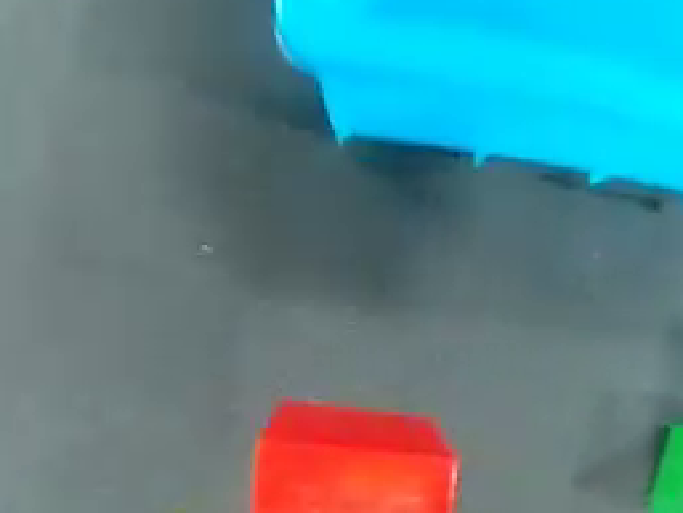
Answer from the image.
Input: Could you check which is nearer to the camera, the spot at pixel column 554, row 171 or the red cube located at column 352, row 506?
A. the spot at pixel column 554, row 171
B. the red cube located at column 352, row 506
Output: B
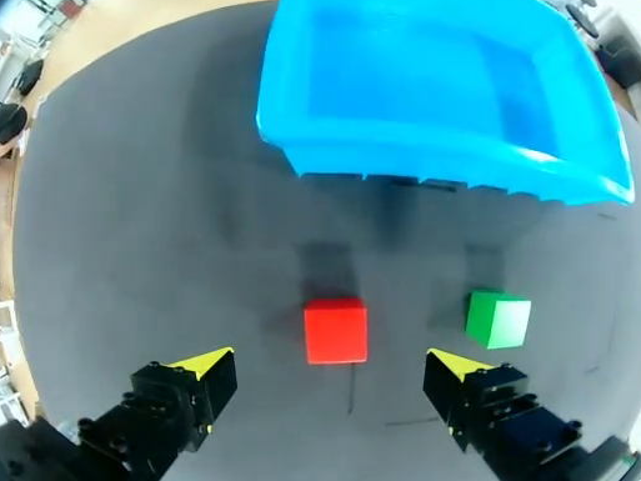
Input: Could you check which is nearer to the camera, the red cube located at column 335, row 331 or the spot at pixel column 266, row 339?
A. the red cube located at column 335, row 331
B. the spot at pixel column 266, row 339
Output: A
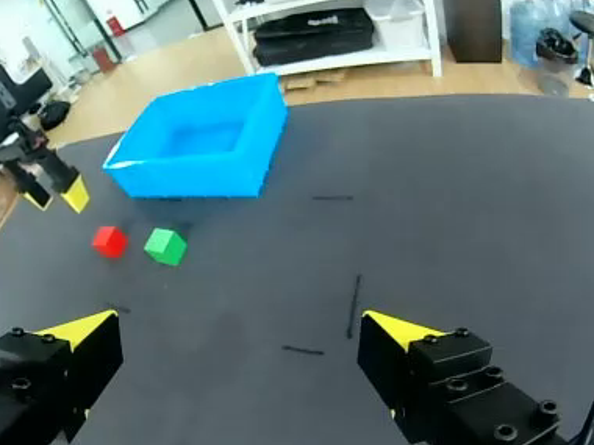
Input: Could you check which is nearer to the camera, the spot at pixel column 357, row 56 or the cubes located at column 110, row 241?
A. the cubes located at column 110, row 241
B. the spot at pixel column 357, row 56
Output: A
